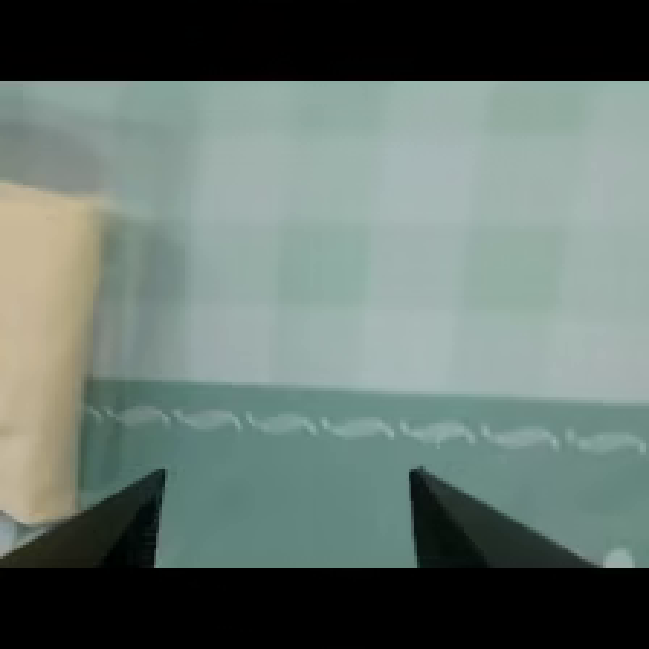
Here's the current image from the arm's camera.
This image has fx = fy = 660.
Question: Say the depth of the spot at pixel column 514, row 204. Report lengths in m. Format: JSON
Answer: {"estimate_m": 0.283}

Question: Is the gap between the camera and the spot at pixel column 372, row 491 smaller than 0.2 m? Format: JSON
Answer: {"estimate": false}

Question: How far is the spot at pixel column 453, row 505 from where the picture was taken? Report lengths in m. Format: JSON
Answer: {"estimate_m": 0.166}

Question: The spot at pixel column 621, row 491: more than 0.4 m from the lens or not? Format: JSON
Answer: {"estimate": false}

Question: What's the camera depth reading for the spot at pixel column 624, row 204? Report lengths in m. Format: JSON
Answer: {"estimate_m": 0.276}

Question: Give an estimate of the distance between the spot at pixel column 624, row 204 and the spot at pixel column 621, row 491. Report lengths in m. Format: JSON
Answer: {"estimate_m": 0.121}

Question: What's the z-distance of the spot at pixel column 433, row 546 from the camera? Report lengths in m. Format: JSON
Answer: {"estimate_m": 0.176}

Question: How far away from the viewer does the spot at pixel column 528, row 476 sit? Report lengths in m. Format: JSON
Answer: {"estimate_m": 0.293}

